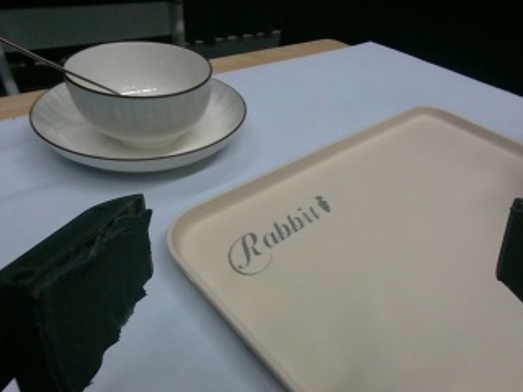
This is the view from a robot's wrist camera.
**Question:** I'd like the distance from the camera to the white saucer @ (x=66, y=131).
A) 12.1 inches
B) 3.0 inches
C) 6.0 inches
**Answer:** A

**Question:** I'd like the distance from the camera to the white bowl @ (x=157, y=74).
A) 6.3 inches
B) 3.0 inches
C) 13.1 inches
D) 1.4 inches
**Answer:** C

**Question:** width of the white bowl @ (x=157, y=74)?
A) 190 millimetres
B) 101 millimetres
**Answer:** B

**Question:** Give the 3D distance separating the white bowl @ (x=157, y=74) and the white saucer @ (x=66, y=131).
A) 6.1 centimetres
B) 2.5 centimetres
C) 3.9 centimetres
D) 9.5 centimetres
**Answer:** D

